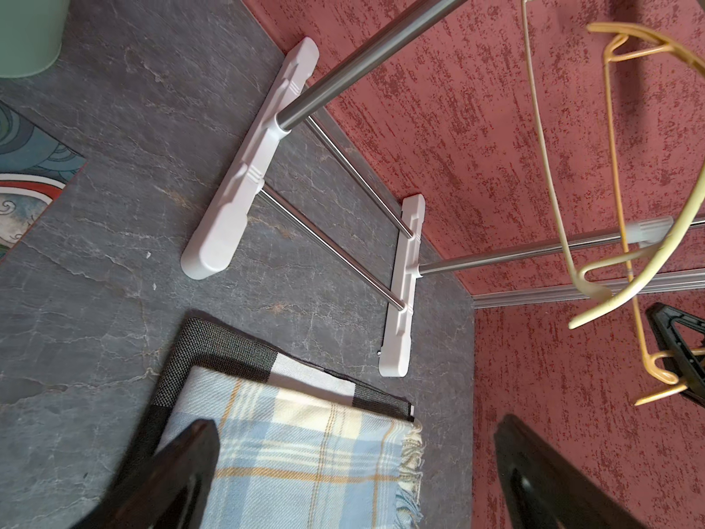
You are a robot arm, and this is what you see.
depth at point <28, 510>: 209 millimeters
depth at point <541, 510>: 79 millimeters
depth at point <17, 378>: 214 millimeters
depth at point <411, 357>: 632 millimeters
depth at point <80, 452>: 232 millimeters
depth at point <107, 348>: 255 millimeters
